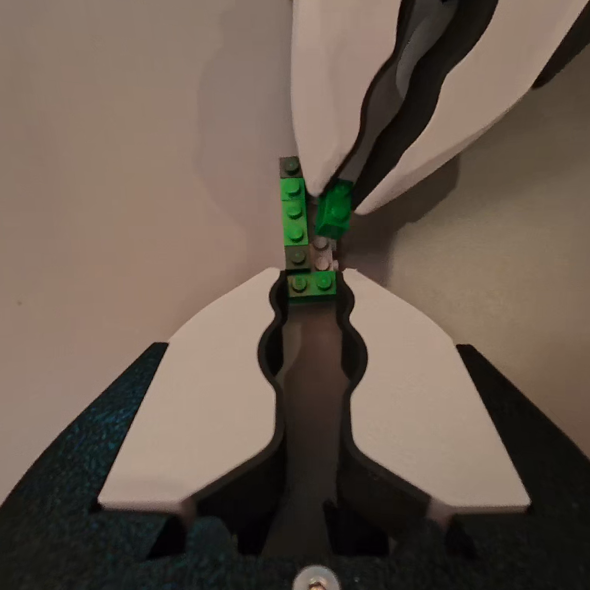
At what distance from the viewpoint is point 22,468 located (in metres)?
0.132

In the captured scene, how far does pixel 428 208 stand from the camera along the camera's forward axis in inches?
6.15

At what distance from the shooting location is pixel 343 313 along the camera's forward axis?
11.8 cm

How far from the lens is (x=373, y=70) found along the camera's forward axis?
3.95 inches

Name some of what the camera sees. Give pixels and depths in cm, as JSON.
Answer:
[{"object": "small green brick", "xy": [334, 213], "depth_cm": 12.3}, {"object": "grey table", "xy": [31, 130], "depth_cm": 16.5}]

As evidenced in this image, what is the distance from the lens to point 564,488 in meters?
0.063

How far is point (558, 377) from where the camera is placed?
0.138 metres

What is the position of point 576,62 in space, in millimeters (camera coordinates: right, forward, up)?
(122, 174, 100)

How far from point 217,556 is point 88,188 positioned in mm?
143

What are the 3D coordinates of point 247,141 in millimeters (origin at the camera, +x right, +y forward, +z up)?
(-17, 164, 60)

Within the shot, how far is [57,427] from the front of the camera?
0.443 ft

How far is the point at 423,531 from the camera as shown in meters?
0.057
